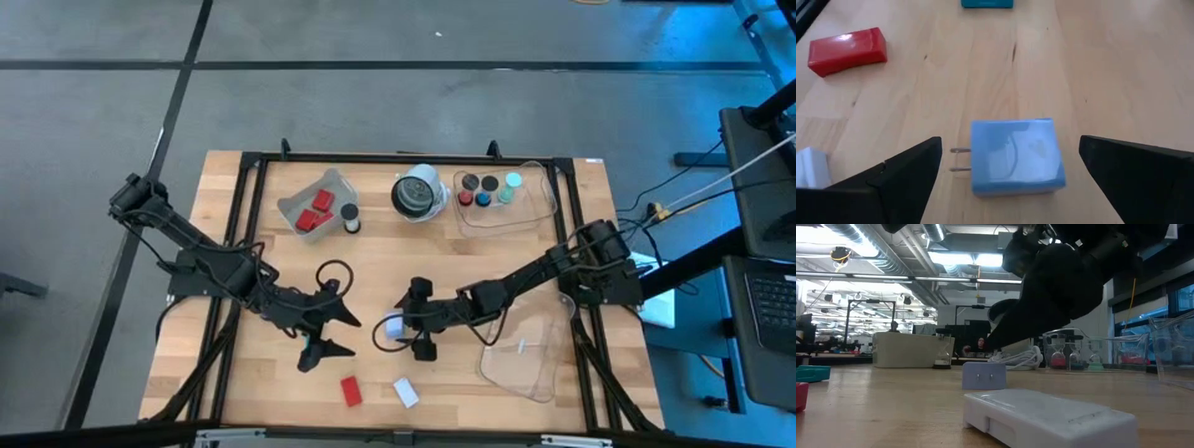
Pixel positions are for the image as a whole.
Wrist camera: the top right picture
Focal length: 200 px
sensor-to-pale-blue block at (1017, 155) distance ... 0.123 m
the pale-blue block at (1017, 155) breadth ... 0.055 m
